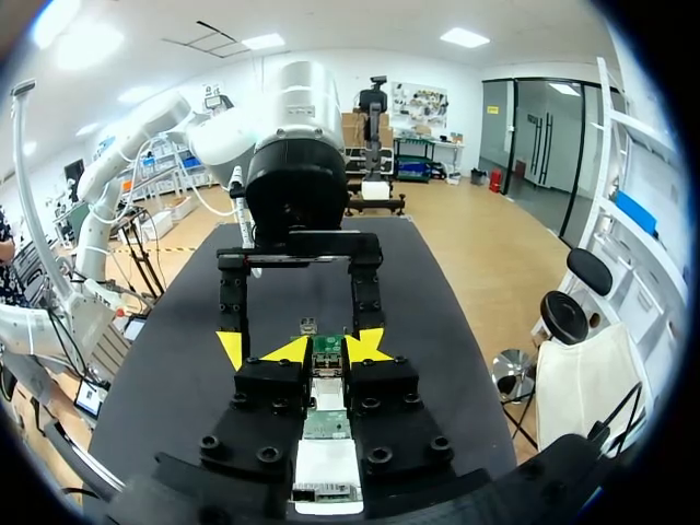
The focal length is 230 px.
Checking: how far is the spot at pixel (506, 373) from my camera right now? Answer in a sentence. The camera is 0.89 meters from the spot at pixel (506, 373).
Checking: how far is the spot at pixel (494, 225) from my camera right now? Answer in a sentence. The camera is 2.28 meters from the spot at pixel (494, 225).
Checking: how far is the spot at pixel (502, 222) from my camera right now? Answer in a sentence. The camera is 2.35 meters from the spot at pixel (502, 222).
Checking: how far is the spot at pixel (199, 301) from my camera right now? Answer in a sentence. The camera is 0.45 meters from the spot at pixel (199, 301).
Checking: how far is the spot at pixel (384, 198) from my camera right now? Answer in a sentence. The camera is 2.38 meters from the spot at pixel (384, 198).
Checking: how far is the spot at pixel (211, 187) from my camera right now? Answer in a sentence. The camera is 3.86 meters from the spot at pixel (211, 187).
